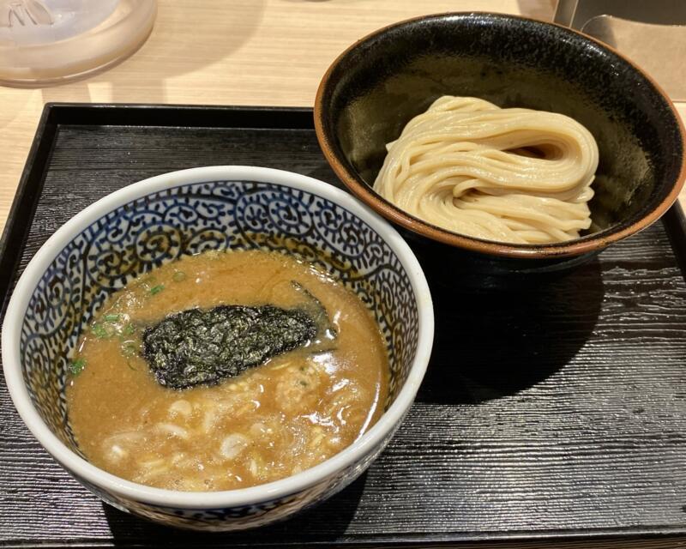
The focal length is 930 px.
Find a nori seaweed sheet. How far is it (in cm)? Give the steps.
Position in the image: (221, 341)
Edge pixels: (144, 357), (314, 322)
Apparent size = √((314 - 144)² + (357 - 322)²) = 174 px
Actual size ≈ 6.1 cm
Depth = focal length × actual size / apparent size = 930 × 6.1 / 174 = 32.6 cm
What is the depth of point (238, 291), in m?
0.344
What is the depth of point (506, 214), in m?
0.380
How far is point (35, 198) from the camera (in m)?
0.399
